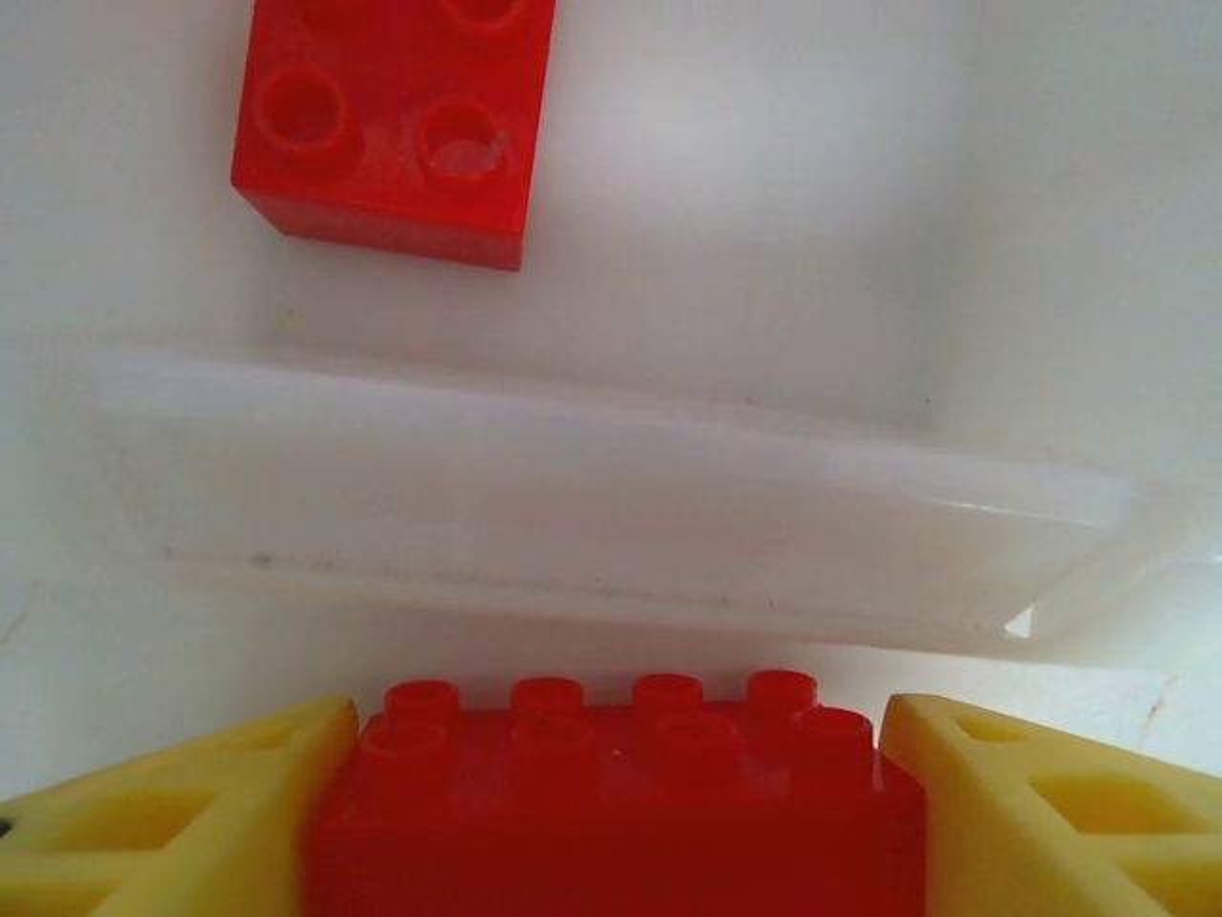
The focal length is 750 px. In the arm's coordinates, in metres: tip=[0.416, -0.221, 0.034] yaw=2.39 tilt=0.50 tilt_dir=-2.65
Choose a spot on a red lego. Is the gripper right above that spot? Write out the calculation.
Red lego: pixel (611, 831)
Going straight down, the gripper lands at: (624, 737)
Offset right in the image ≈ -0.005 m
Offset up in the image ≈ -0.002 m
Image right, in the arm's axes = (cos(yaw), sin(yaw)) = (cos(2.39), sin(2.39)) = (-0.731, 0.683)
Image up, in the arm's axes = (-sin(yaw), cos(yaw)) = (-0.683, -0.731)
Move = offset right × image right + offset up × image up = -0.005 × (-0.731, 0.683) + (-0.002) × (-0.683, -0.731) = (0.005, -0.002) m
Goal = tip + move = (0.416, -0.221) + (0.005, -0.002) = (0.421, -0.223) m
Length of the move = √(0.005² + (-0.002)²) = 0.005 m
Lined up (within 0.02 m)? 0.005 < 0.02, so yes
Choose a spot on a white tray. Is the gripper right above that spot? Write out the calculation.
White tray: pixel (571, 501)
Going straight down, the gripper lands at: (624, 737)
Offset right in the image ≈ -0.005 m
Offset up in the image ≈ 0.030 m
Image right, in the arm's axes = (cos(yaw), sin(yaw)) = (cos(2.39), sin(2.39)) = (-0.731, 0.683)
Image up, in the arm's axes = (-sin(yaw), cos(yaw)) = (-0.683, -0.731)
Move = offset right × image right + offset up × image up = -0.005 × (-0.731, 0.683) + 0.030 × (-0.683, -0.731) = (-0.017, -0.025) m
Goal = tip + move = (0.416, -0.221) + (-0.017, -0.025) = (0.399, -0.246) m
Length of the move = √((-0.017)² + (-0.025)²) = 0.030 m
Lined up (within 0.02 m)? 0.030 ≥ 0.02, so no
